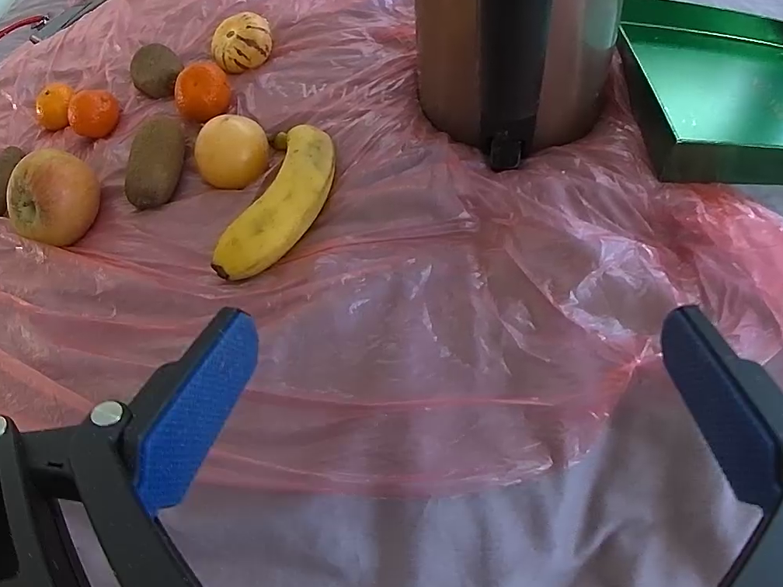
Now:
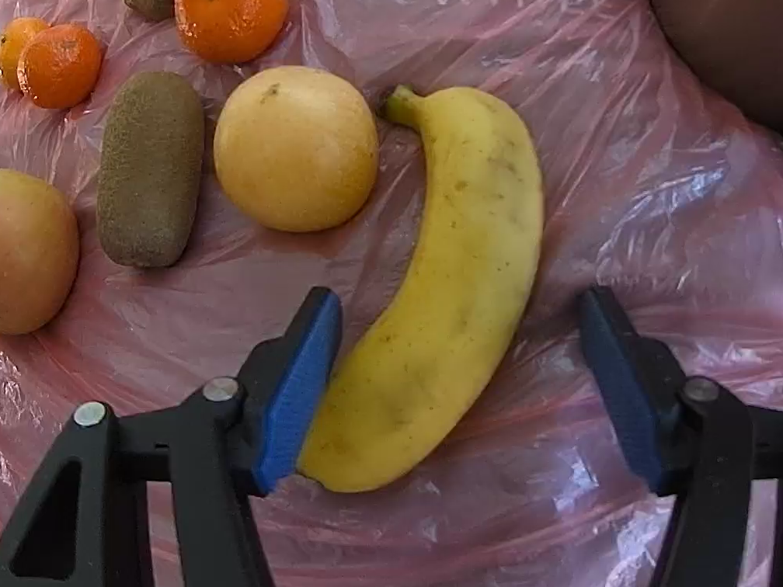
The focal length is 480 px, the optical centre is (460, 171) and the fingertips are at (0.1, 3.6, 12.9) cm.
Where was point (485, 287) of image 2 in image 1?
[299, 185]
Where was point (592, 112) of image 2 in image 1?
[366, 137]
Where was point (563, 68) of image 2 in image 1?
[356, 121]
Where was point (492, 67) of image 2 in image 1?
[323, 123]
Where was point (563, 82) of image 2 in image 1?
[355, 127]
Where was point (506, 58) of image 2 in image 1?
[330, 119]
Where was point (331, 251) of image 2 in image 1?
[242, 192]
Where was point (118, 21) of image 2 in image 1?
[130, 95]
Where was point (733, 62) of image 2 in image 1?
[448, 115]
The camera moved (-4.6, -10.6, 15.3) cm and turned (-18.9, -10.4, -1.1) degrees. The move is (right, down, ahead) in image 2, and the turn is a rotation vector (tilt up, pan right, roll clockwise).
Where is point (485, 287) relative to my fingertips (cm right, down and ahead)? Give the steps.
Same point in image 1: (299, 185)
Lens distortion: small
Corrected for the turn = (299, 185) rotated by (18.9, 10.4, 1.1) degrees = (388, 22)
Parallax in y = 22 - 287 = -265 px
Pixels from centre = 22 - 171 = -149 px
Depth = (focal length * move down - pixels from centre * move ahead) / parallax = (480 * (-10.6) - (-149) * 15.3) / (-265) = (-5088 - (-2279.7)) / (-265) = -2808.3 / (-265) = 10.6 cm
Right of the camera = (x - centre x) * depth / focal length = (485 - 460) * 10.6 / 480 = 0.6 cm
Down from the camera = (y - centre y) * depth / focal length = (287 - 171) * 10.6 / 480 = 2.6 cm
From the fingertips = (right, down, depth) - fingertips = (0.6, 2.6, 10.6) - (0.1, 3.6, 12.9) = (0.5, -1.0, -2.3) cm
Would closing now pinch that exact spot? maybe
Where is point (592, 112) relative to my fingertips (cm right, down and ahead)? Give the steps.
Same point in image 1: (366, 137)
Lens distortion: small
Corrected for the turn = (366, 137) rotated by (18.9, 10.4, 1.1) degrees = (453, -31)
Parallax in y = -31 - 112 = -143 px
Pixels from centre = -31 - 171 = -202 px
Depth = (focal length * move down - pixels from centre * move ahead) / parallax = (480 * (-10.6) - (-202) * 15.3) / (-143) = (-5088 - (-3090.6)) / (-143) = -1997.4 / (-143) = 14.0 cm
Right of the camera ~ 4.0 cm
Down from the camera ~ -1.8 cm
From the fingertips = (right, down, depth) - fingertips = (4.0, -1.8, 14.0) - (0.1, 3.6, 12.9) = (3.9, -5.4, 1.1) cm
Would closing now pinch that exact spot? no
